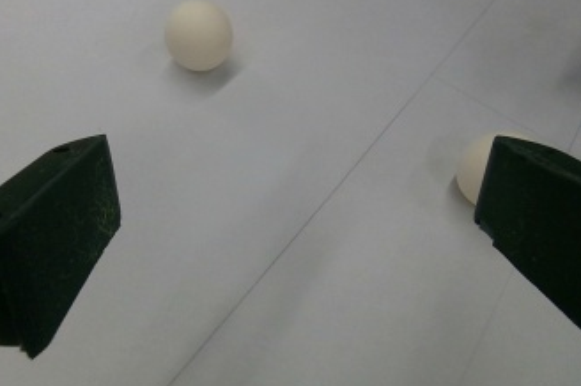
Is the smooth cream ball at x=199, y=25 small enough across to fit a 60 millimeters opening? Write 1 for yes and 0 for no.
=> 1
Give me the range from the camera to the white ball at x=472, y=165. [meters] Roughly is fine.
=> The camera is 0.19 meters from the white ball at x=472, y=165.
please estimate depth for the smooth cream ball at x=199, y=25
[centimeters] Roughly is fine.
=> Close to 21 centimeters.
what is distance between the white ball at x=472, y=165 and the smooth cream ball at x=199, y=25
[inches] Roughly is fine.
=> Straight line: 6 inches.
